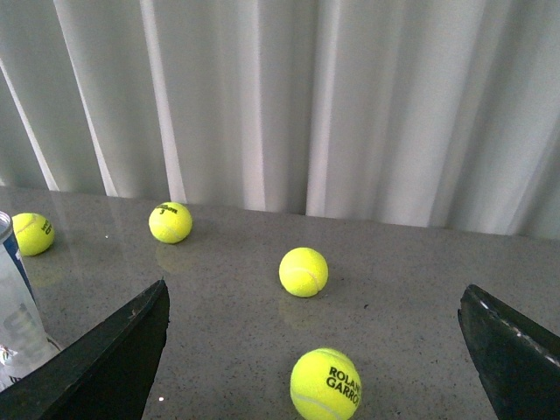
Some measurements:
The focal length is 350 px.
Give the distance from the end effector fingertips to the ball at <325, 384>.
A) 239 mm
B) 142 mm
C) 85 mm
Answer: A)
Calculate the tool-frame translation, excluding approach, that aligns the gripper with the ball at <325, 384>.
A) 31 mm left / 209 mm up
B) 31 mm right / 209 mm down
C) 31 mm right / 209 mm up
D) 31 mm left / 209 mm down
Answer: B)
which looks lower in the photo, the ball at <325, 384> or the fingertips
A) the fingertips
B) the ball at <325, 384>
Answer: B)
